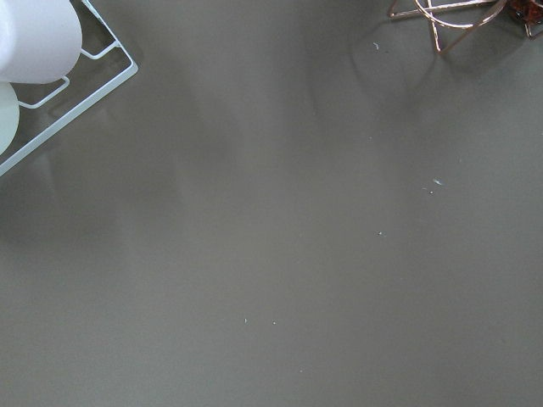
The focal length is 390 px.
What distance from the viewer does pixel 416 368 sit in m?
0.373

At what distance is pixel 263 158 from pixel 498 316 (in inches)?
10.59

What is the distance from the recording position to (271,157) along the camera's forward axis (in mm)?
374

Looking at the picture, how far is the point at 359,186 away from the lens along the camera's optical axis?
0.374 m

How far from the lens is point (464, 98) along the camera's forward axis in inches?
14.75

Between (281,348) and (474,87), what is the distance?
1.013 ft

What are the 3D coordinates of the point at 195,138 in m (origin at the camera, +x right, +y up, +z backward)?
(-0.072, 0.064, -0.374)

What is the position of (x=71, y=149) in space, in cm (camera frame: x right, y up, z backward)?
(-19.0, 5.3, -37.4)

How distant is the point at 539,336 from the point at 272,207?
0.282 meters

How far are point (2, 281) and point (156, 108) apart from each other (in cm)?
22.0

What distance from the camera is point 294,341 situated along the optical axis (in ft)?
1.224

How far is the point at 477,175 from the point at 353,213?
0.403 ft

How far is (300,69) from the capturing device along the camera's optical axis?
1.229 feet

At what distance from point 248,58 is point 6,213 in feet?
0.894

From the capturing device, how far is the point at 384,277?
0.373 m

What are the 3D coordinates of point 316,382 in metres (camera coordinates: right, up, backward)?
(0.042, -0.167, -0.373)

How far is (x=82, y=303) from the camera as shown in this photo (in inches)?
14.69

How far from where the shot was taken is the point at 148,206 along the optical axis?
374mm
